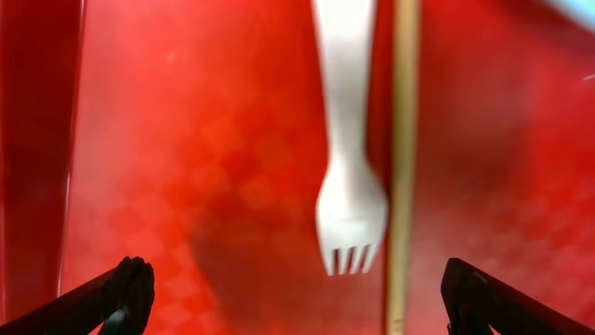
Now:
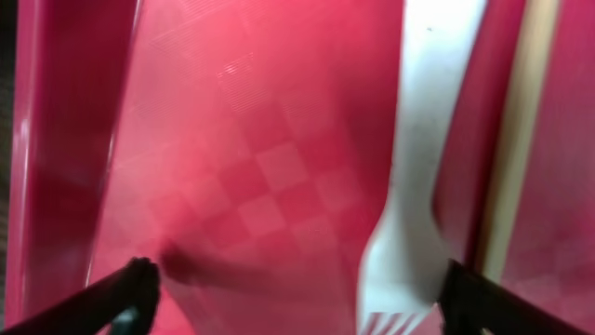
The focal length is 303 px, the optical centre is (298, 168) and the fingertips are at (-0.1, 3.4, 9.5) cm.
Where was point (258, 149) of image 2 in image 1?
[201, 123]
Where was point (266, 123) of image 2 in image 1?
[205, 100]
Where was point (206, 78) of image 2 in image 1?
[149, 67]
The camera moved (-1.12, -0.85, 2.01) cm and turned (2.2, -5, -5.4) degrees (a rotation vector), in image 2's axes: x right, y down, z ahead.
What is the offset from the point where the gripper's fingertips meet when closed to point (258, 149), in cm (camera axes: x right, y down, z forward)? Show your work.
Same point in image 1: (201, 123)
Lens distortion: small
Without the rotation = (201, 123) rotated by (-2.2, 5, 5.4) degrees = (234, 128)
Parallax in x = 234 - 258 = -24 px
Pixels from centre = 234 - 298 = -64 px
Depth = (focal length * move right - pixels from centre * move ahead) / parallax = (303 * (-1.12) - (-64) * 2.01) / (-24) = (-339.36 - (-128.64)) / (-24) = -210.72 / (-24) = 8.8 cm
Right of the camera = (x - centre x) * depth / focal length = (258 - 298) * 8.8 / 303 = -1.2 cm
Down from the camera = (y - centre y) * depth / focal length = (149 - 168) * 8.8 / 303 = -0.6 cm
Offset = (right, down, depth) - fingertips = (-1.2, -0.6, 8.8) - (-0.1, 3.4, 9.5) = (-1.1, -4.0, -0.7) cm
Between the fingers? no
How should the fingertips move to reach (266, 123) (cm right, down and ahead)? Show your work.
Same point in image 1: (205, 100)
Lens distortion: small
Without the rotation = (205, 100) rotated by (-2.2, 5, 5.4) degrees = (240, 106)
Parallax in x = 240 - 266 = -26 px
Pixels from centre = 240 - 298 = -58 px
Depth = (focal length * move right - pixels from centre * move ahead) / parallax = (303 * (-1.12) - (-58) * 2.01) / (-26) = (-339.36 - (-116.58)) / (-26) = -222.78 / (-26) = 8.6 cm
Right of the camera = (x - centre x) * depth / focal length = (266 - 298) * 8.6 / 303 = -0.9 cm
Down from the camera = (y - centre y) * depth / focal length = (123 - 168) * 8.6 / 303 = -1.3 cm
Offset = (right, down, depth) - fingertips = (-0.9, -1.3, 8.6) - (-0.1, 3.4, 9.5) = (-0.8, -4.7, -0.9) cm
Between the fingers? no
